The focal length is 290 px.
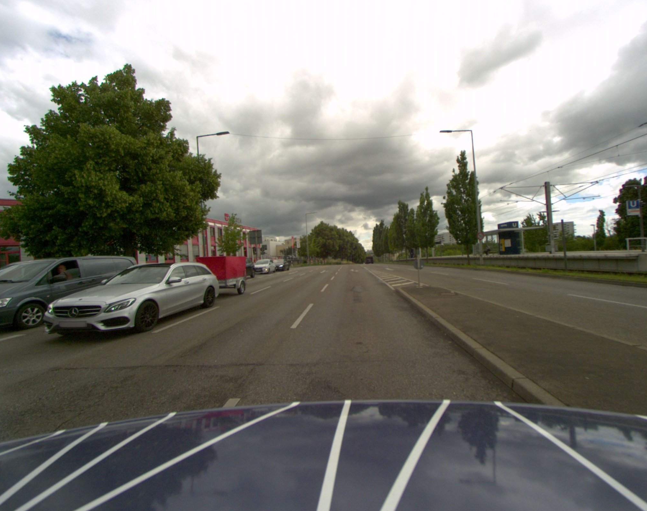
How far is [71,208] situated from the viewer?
14429 millimetres

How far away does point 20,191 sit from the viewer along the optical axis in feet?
54.6

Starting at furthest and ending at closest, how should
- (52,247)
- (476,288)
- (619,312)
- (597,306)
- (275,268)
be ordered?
(275,268)
(52,247)
(476,288)
(597,306)
(619,312)

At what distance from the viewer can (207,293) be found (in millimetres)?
9516

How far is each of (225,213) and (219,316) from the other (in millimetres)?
45465

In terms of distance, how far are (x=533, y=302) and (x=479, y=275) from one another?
9.86 meters

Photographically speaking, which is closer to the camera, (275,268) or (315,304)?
(315,304)

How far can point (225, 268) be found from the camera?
11.5m

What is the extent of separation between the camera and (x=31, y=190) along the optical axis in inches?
651

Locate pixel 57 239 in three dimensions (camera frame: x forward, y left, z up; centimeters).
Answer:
(1394, 1153, 71)

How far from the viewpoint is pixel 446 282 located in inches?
558

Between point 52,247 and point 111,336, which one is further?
point 52,247

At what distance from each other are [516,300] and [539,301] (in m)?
0.62

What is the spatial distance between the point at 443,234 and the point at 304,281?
42041 millimetres

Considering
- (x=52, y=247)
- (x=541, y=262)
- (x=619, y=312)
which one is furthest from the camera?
(x=541, y=262)

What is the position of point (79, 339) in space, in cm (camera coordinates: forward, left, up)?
(668, 511, -177)

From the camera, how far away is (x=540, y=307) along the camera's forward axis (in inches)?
298

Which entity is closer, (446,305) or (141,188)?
(446,305)

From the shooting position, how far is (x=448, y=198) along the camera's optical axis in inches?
1058

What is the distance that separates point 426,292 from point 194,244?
37.4 meters

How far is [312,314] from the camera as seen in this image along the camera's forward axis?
8.23m

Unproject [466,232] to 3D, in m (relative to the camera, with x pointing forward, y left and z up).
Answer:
(24.51, -12.65, 2.01)

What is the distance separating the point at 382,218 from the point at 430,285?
63.1m
